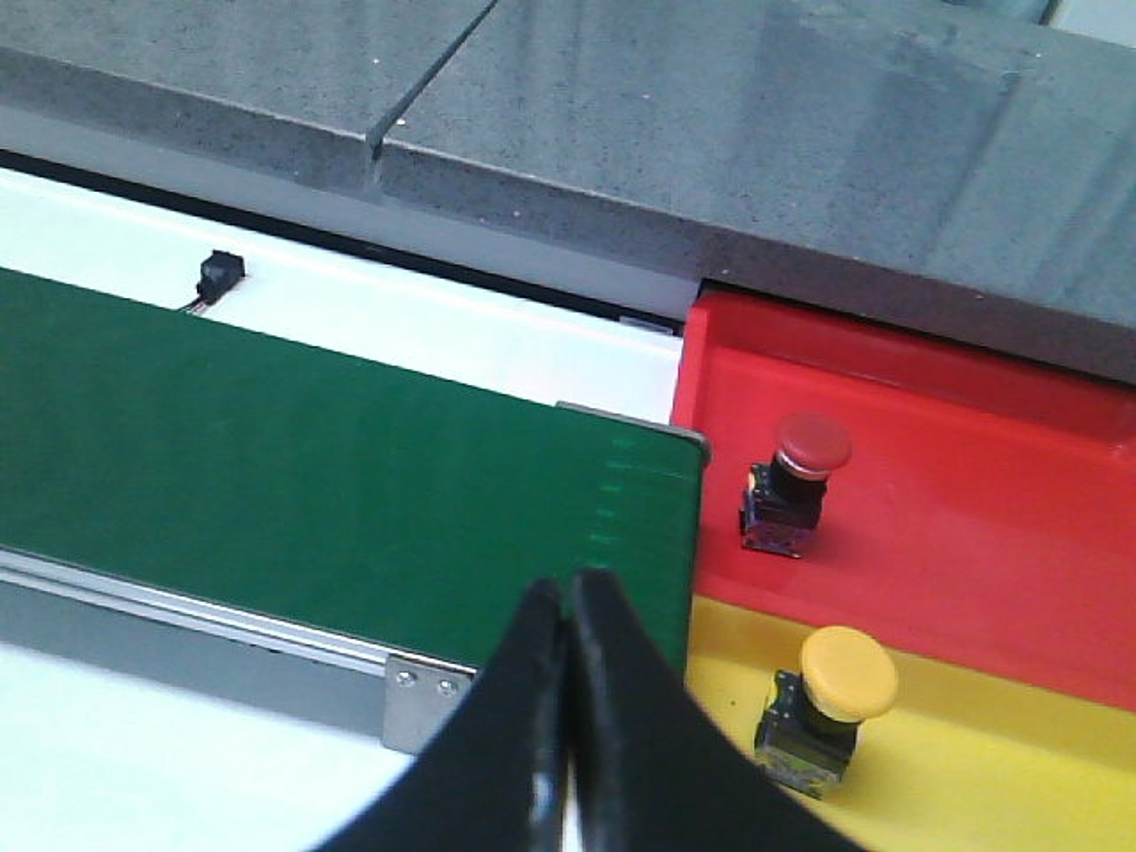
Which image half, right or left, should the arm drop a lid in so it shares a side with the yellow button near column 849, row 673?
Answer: Right
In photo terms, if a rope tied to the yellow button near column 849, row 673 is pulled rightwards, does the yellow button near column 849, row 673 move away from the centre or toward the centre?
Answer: Away from the centre
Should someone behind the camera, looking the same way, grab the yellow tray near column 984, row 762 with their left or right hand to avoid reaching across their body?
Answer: Right
